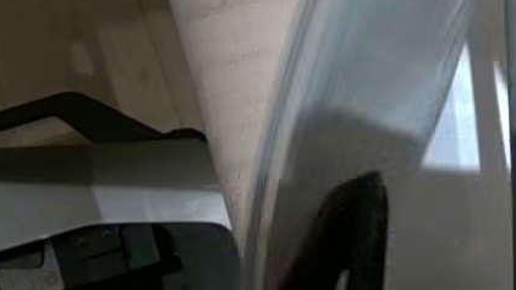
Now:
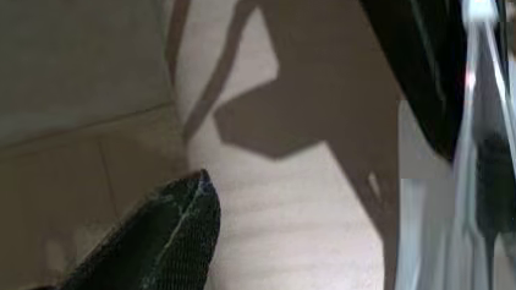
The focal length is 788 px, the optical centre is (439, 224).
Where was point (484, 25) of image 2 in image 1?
out of view
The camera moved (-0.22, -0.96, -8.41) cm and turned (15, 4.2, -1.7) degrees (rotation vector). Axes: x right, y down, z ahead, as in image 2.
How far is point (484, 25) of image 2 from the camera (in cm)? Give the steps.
Same point in image 1: out of view, so can't triangulate
Depth ≈ 16.0 cm
